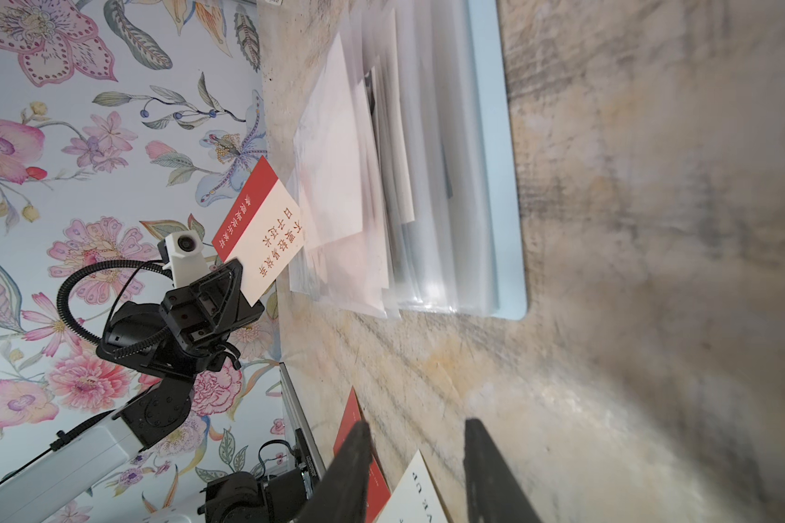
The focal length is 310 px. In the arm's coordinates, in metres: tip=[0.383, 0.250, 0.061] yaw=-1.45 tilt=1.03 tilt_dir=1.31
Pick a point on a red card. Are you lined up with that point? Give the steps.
Red card: at (378, 490)
Going straight down, the gripper lands at: (525, 394)
Error right in the image: about -0.144 m
Error up in the image: about -0.151 m
Image right, in the arm's axes = (cos(yaw), sin(yaw)) = (cos(-1.45), sin(-1.45)) = (0.121, -0.993)
Image up, in the arm's axes = (-sin(yaw), cos(yaw)) = (0.993, 0.121)
Move = error right * image right + error up * image up = -0.144 * (0.121, -0.993) + (-0.151) * (0.993, 0.121) = (-0.167, 0.125) m
Goal = tip + move = (0.383, 0.250) + (-0.167, 0.125) = (0.216, 0.375) m
Distance to move = sqrt((-0.167)^2 + 0.125^2) = 0.209 m
Lined up (within 0.02 m)? 0.209 >= 0.02, so no
